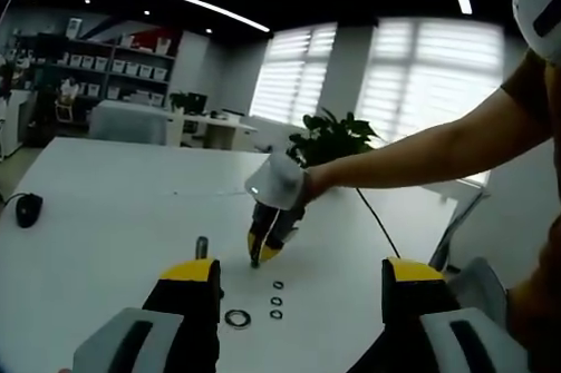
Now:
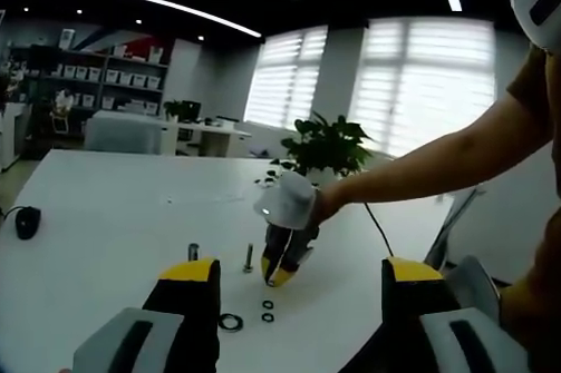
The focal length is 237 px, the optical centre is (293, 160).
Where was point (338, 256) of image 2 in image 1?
[345, 254]
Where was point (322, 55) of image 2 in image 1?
[331, 52]
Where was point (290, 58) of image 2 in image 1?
[298, 54]
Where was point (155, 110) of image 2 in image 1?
[161, 102]
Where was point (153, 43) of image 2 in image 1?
[160, 35]
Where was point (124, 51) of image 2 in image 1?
[131, 42]
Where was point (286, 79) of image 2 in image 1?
[293, 75]
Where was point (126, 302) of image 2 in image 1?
[130, 296]
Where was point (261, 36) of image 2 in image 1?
[269, 31]
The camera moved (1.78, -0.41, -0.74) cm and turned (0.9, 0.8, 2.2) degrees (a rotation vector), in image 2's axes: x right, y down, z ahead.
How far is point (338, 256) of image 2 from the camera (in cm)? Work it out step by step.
Same point in image 1: (345, 254)
Lens distortion: too large to triangulate
Depth by eye ≈ 53.1 cm
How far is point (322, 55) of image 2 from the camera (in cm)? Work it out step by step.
Same point in image 1: (331, 52)
Lens distortion: too large to triangulate
Depth by eye ≈ 322.5 cm
